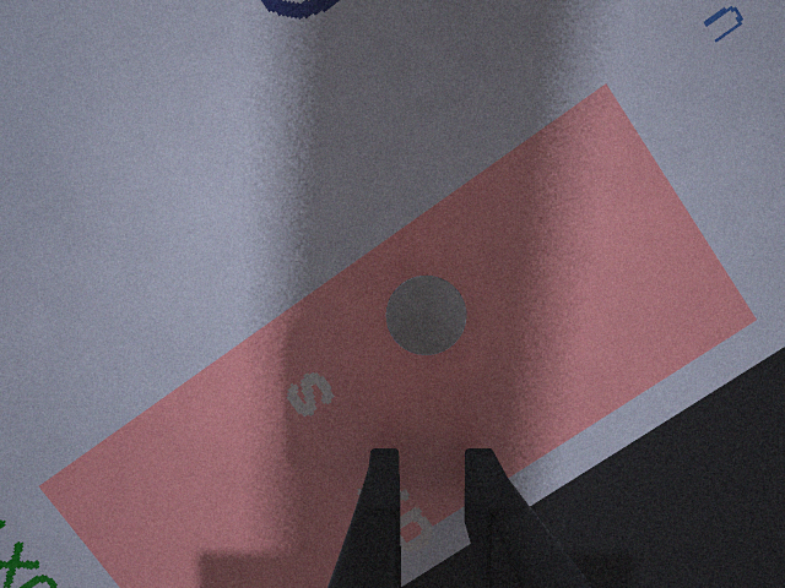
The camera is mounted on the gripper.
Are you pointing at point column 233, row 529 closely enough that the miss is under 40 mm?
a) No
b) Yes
a)

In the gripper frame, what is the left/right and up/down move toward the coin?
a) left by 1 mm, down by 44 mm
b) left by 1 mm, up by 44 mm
b)

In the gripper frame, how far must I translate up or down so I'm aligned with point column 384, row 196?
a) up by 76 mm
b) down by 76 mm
a)

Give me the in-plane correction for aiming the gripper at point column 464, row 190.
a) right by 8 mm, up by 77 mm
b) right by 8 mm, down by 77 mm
a)

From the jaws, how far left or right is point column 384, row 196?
left by 12 mm

